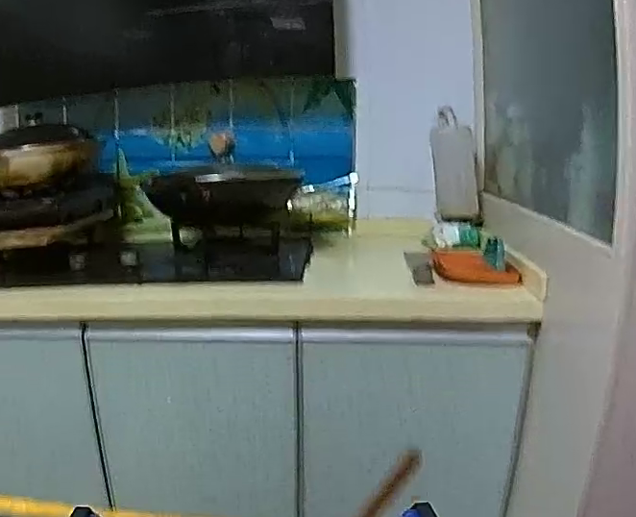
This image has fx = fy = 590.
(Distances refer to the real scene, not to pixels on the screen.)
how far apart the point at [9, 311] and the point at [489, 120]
109 cm.
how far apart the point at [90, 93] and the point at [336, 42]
59 cm.
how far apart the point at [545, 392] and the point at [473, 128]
75 cm.
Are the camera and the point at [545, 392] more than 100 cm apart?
No.
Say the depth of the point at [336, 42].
137 cm.
